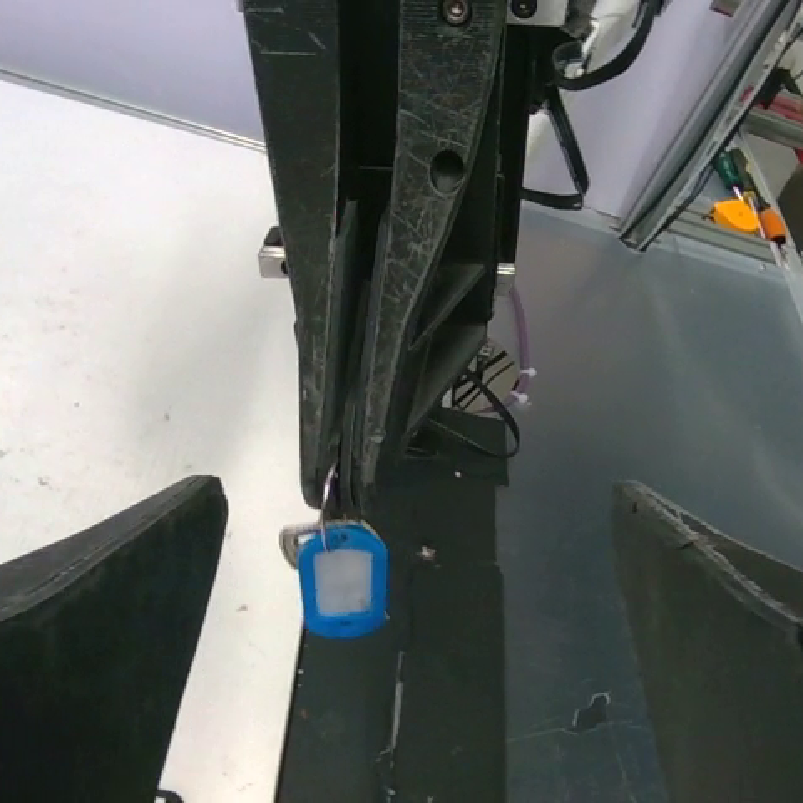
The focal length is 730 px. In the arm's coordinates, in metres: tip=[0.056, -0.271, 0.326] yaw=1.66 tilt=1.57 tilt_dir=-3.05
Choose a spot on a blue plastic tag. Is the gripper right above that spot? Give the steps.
Blue plastic tag: pixel (342, 569)
Spot straight below the gripper: (380, 554)
Offset right in the image ≈ -0.008 m
Offset up in the image ≈ -0.004 m
Image right, in the arm's axes = (cos(yaw), sin(yaw)) = (cos(1.66), sin(1.66)) = (-0.089, 0.996)
Image up, in the arm's axes = (-sin(yaw), cos(yaw)) = (-0.996, -0.089)
Move = offset right × image right + offset up × image up = -0.008 × (-0.089, 0.996) + (-0.004) × (-0.996, -0.089) = (0.005, -0.008) m
Target = tip + move = (0.056, -0.271) + (0.005, -0.008) = (0.061, -0.279) m
Distance to move = √(0.005² + (-0.008)²) = 0.009 m
Lined up (within 0.02 m)? 0.009 < 0.02, so yes
